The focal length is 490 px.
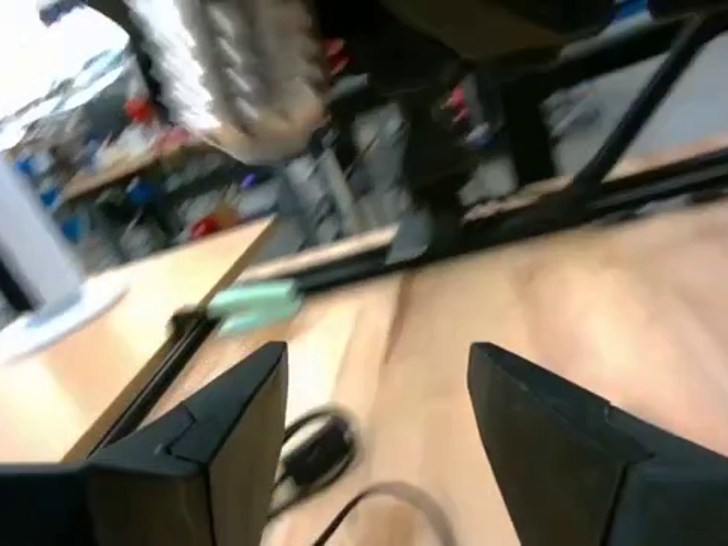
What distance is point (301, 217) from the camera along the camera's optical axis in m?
2.67

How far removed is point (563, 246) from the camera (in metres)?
0.56

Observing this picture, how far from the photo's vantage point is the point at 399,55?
0.15 metres

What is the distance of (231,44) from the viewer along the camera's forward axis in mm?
97

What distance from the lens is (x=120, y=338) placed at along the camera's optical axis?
0.81 meters

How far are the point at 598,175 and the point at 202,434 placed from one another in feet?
1.96

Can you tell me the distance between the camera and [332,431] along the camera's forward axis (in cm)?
38.3

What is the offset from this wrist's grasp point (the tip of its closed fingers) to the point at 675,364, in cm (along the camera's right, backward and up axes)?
(21.5, -24.6, -4.5)

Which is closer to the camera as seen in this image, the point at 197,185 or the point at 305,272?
the point at 305,272

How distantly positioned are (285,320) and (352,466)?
0.30 metres

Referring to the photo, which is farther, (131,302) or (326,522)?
(131,302)

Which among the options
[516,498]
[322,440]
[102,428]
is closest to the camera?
[516,498]

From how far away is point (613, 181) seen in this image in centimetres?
60.5

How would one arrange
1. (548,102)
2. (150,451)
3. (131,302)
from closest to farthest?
(150,451), (548,102), (131,302)

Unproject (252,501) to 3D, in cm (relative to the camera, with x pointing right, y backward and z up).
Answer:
(-1.8, -7.6, -3.6)

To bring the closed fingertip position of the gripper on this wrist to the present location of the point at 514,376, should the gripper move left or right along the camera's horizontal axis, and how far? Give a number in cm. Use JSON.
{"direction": "right", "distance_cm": 2.3}

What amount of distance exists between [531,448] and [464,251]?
1.852 feet

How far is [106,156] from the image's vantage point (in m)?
2.54

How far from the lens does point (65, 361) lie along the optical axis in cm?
80.8

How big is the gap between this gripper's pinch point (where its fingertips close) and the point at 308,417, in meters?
0.34

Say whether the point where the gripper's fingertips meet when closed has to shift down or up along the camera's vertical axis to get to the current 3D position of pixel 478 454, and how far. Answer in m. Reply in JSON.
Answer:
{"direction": "down", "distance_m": 0.105}

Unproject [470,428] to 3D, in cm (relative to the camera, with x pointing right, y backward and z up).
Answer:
(7.9, -36.7, -11.5)

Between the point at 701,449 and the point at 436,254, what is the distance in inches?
22.64

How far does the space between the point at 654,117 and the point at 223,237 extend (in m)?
0.94

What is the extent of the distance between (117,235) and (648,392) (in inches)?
124.64

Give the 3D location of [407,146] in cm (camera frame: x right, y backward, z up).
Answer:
(4.7, -55.4, 14.1)

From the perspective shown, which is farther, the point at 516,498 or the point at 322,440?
the point at 322,440
